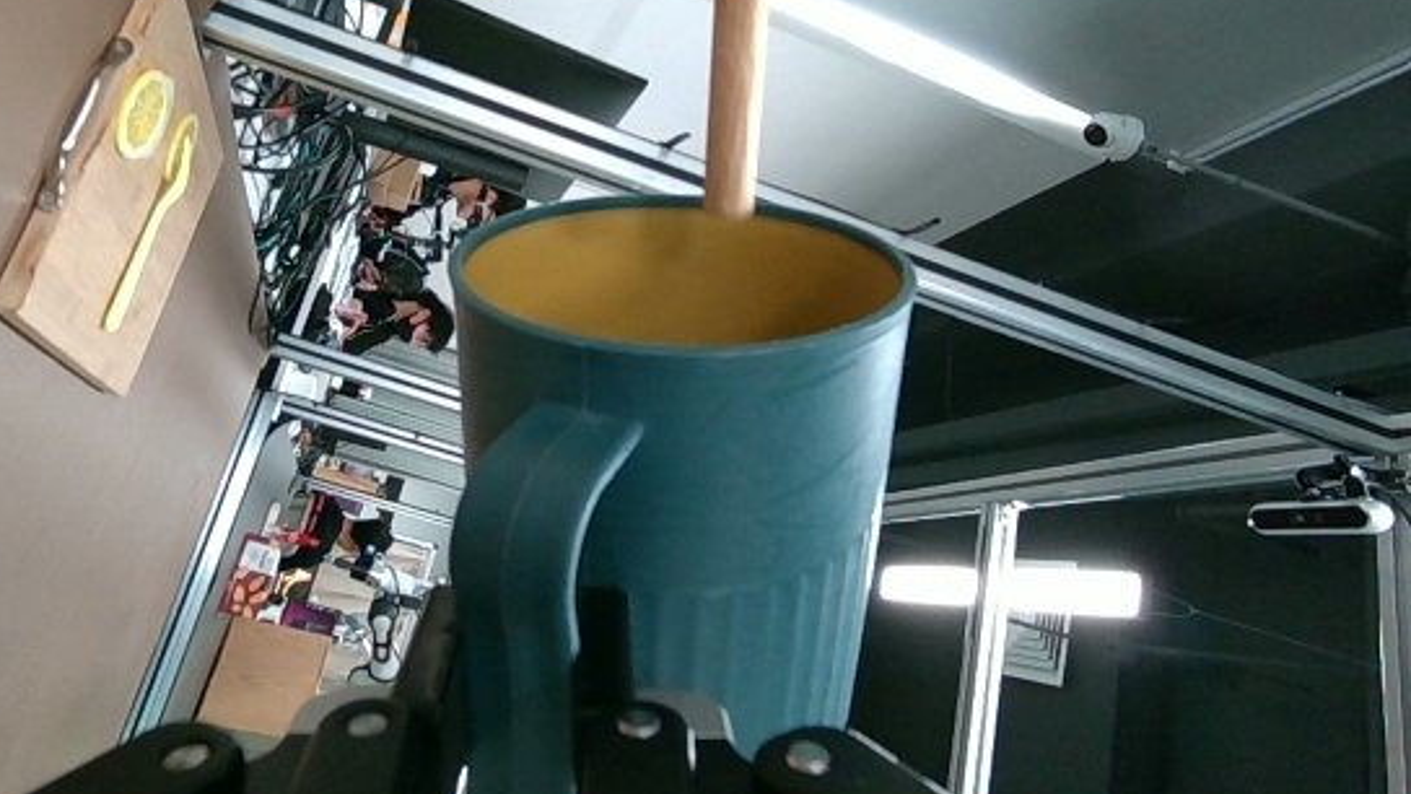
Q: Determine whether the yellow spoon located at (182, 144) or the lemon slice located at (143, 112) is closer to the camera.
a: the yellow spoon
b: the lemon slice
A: b
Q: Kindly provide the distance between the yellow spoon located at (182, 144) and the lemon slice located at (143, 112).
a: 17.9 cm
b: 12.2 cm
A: b
